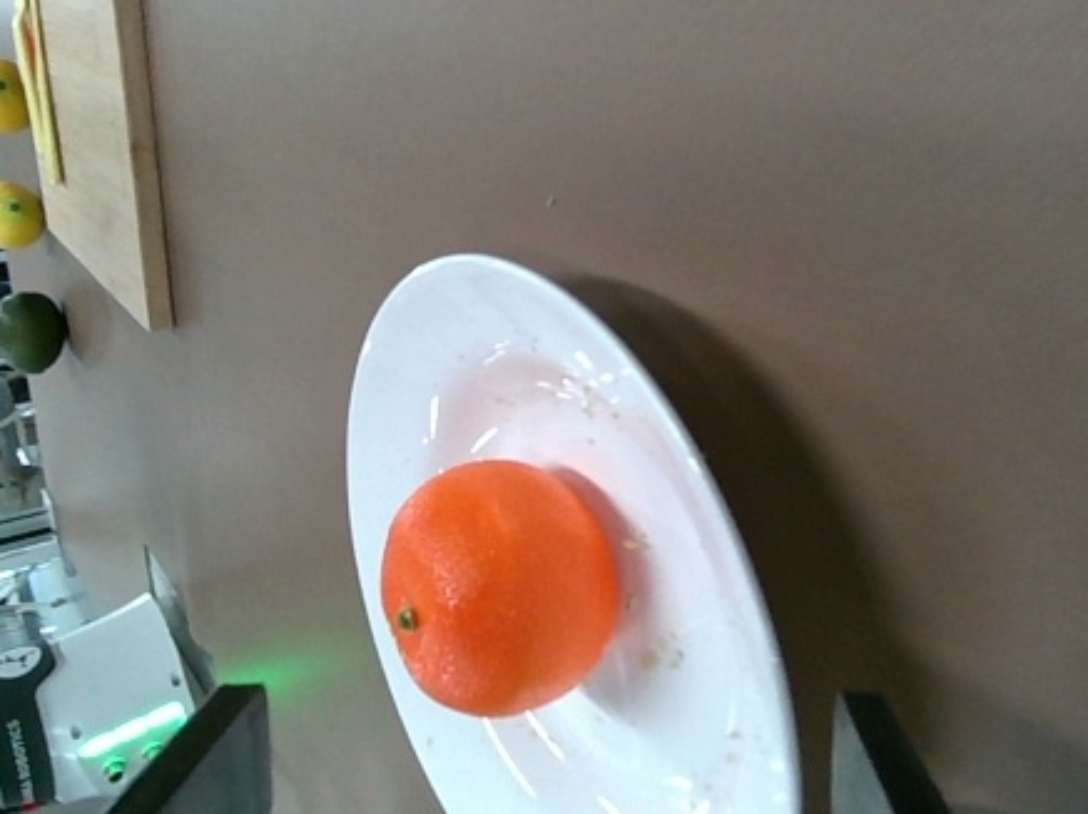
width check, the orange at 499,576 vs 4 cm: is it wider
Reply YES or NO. YES
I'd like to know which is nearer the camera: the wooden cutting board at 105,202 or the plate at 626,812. The plate is closest.
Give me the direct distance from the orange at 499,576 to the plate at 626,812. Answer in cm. approx 9.9 cm
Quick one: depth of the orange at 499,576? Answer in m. The depth is 0.259 m.
